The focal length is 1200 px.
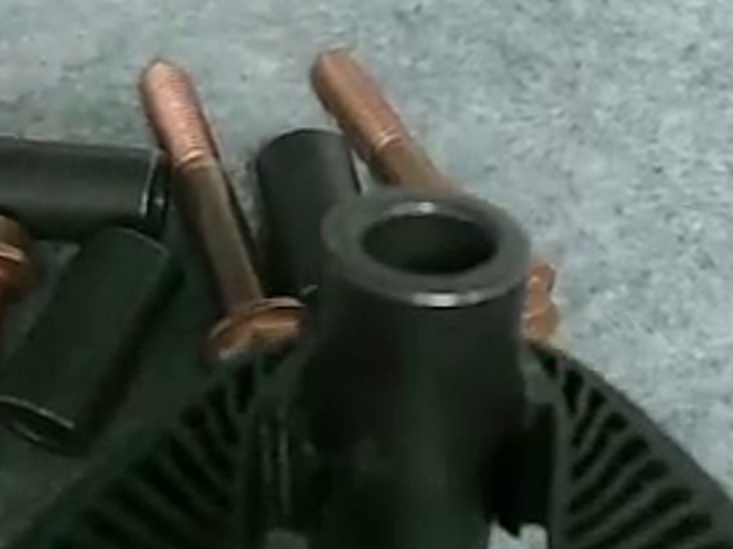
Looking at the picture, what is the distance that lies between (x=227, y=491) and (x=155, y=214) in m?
0.114

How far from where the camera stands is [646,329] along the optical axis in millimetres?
210

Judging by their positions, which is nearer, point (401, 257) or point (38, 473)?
point (401, 257)

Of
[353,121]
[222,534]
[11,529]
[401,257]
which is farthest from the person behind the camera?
[353,121]

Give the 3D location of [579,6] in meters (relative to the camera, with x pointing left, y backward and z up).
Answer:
(-0.046, -0.252, 0.057)

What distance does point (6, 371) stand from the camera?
19.4cm

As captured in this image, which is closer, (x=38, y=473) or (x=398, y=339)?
(x=398, y=339)

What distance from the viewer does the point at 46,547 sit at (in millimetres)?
94

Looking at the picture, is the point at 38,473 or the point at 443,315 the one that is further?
the point at 38,473

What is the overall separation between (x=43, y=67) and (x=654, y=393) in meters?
0.134

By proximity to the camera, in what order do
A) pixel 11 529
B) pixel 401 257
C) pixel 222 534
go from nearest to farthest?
pixel 222 534, pixel 401 257, pixel 11 529

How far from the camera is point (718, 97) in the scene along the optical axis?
0.239m

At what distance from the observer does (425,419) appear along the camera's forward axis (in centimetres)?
11.2

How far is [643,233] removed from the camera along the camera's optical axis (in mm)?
221

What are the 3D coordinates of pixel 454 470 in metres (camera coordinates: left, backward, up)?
(-0.008, -0.116, -0.018)

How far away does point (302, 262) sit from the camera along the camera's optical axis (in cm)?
20.2

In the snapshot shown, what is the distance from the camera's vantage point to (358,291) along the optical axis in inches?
4.25

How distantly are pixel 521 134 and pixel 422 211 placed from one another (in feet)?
0.384

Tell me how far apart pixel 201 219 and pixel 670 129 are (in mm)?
93

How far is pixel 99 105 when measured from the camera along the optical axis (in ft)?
0.778

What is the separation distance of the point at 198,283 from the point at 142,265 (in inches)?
0.58

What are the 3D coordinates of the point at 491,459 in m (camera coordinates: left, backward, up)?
(-0.012, -0.119, -0.018)
